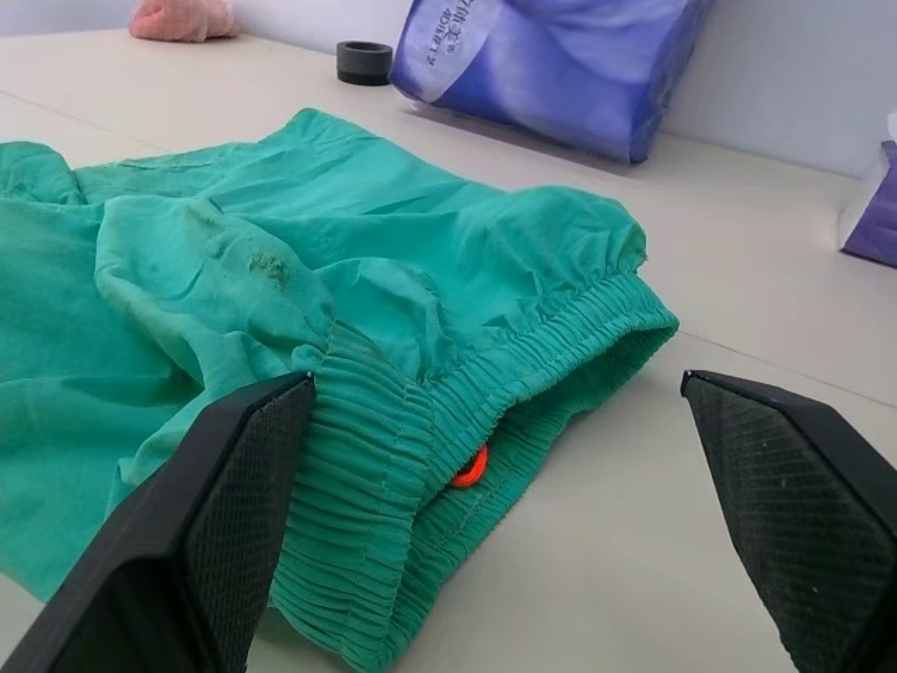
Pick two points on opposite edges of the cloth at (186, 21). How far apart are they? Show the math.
Physical size: about 12.1 cm
Endpoints: (132, 21), (234, 21)
Size in the image = 234 - 132 = 102 px
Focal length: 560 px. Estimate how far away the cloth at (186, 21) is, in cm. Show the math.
Distance = focal length * physical size / size in the image = 560 * 12.1 / 102 = 66.4 cm
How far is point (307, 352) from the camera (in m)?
0.113
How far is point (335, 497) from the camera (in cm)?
10.0
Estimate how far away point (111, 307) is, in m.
0.148
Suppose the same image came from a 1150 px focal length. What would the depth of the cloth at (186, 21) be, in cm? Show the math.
Distance = focal length * physical size / size in the image = 1150 * 12.1 / 102 = 136.4 cm
